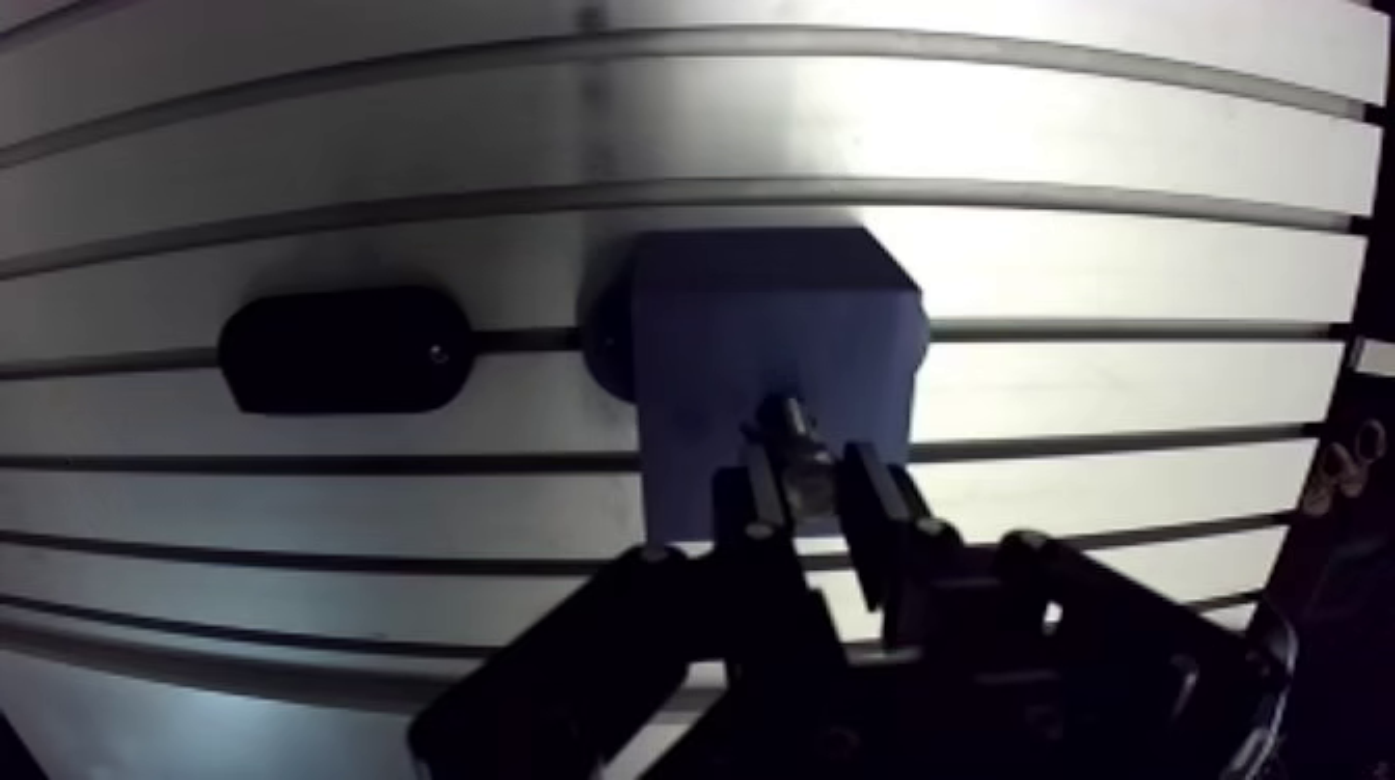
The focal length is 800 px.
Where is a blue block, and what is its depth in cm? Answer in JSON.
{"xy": [727, 341], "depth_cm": 20.3}
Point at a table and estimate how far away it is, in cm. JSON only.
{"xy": [1041, 125], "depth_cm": 23.8}
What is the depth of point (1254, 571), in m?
0.321
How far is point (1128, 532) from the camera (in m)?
0.315
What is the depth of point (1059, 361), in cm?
27.6
